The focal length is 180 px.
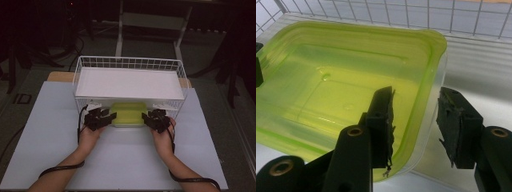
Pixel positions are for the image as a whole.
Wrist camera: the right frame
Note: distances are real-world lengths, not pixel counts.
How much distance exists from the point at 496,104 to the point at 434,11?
144mm

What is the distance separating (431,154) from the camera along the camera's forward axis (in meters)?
0.135

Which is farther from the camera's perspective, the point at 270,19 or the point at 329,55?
the point at 270,19

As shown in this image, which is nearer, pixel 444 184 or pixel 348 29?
pixel 444 184

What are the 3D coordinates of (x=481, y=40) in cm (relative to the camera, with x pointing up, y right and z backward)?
(5.9, 10.3, -18.7)

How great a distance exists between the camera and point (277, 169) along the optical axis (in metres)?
0.057

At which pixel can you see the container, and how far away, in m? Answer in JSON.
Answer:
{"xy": [323, 78], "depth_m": 0.180}

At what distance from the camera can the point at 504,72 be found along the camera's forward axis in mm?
160

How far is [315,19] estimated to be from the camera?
277mm

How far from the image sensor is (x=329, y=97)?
172 millimetres

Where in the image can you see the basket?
(473, 13)

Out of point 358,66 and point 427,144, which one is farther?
point 358,66

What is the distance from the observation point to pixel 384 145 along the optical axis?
7.3 centimetres

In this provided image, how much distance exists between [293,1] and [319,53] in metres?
0.202

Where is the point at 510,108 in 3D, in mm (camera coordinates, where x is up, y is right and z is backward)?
(-10, 102, -140)

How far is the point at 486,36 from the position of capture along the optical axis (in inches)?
7.42

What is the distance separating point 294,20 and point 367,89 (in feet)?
0.660

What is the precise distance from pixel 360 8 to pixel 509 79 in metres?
0.223

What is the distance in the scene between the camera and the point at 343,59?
0.176 m
